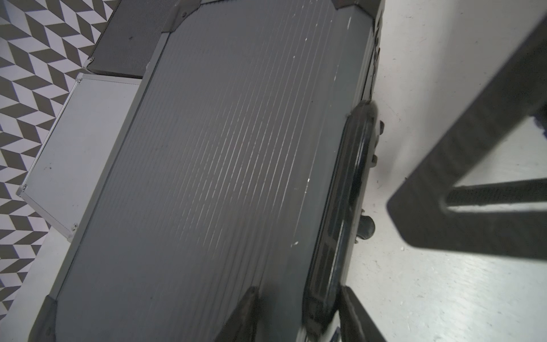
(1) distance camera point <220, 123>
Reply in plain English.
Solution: That's 134 millimeters.
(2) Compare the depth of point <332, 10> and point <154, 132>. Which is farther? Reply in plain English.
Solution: I'd go with point <154, 132>.
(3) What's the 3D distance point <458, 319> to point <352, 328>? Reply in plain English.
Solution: That's roughly 143 millimeters.
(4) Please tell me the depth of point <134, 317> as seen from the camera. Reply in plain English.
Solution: Around 124 millimeters.
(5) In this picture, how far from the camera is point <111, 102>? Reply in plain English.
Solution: Looks like 302 millimeters.
